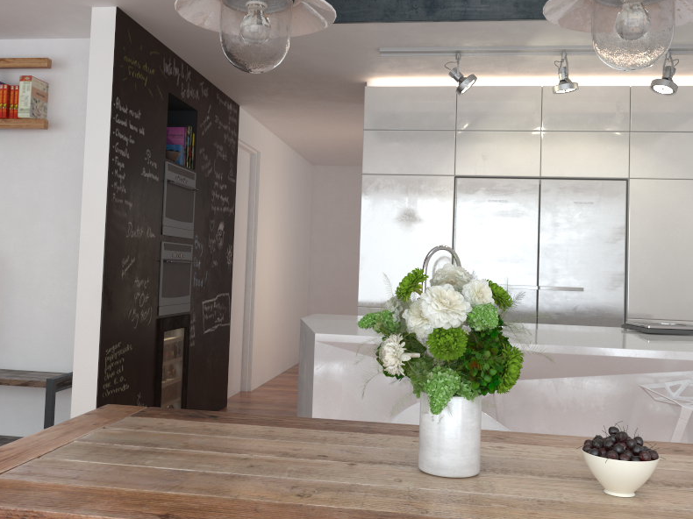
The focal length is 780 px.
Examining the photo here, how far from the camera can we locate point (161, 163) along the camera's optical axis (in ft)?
15.6

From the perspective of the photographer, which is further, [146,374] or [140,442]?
[146,374]

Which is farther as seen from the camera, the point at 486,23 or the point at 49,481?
the point at 486,23

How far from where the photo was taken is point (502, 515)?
1.40 meters

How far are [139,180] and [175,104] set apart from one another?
39.2 inches

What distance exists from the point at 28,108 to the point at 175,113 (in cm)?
118

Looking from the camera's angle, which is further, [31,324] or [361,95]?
[361,95]

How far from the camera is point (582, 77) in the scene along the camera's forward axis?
17.2ft

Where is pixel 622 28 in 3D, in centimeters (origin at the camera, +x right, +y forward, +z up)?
(57, 161, 48)

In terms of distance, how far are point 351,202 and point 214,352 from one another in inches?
173

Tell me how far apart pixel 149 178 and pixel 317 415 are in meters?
1.93

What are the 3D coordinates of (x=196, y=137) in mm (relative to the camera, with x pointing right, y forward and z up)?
(-1051, 5406, 860)

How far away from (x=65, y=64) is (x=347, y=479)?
3.87 metres

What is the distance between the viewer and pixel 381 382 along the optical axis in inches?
137

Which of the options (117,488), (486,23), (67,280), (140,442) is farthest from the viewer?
(67,280)

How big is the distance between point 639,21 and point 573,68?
3.62 metres

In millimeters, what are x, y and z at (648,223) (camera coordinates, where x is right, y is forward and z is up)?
(1967, 5131, 239)

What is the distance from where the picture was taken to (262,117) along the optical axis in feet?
22.8

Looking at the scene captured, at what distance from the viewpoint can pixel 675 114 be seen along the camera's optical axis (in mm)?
5123

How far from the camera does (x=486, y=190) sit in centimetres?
528

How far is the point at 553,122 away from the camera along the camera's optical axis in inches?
206

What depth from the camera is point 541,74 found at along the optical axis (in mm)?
5203

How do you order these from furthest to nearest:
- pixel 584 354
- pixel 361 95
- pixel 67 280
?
pixel 361 95 → pixel 67 280 → pixel 584 354
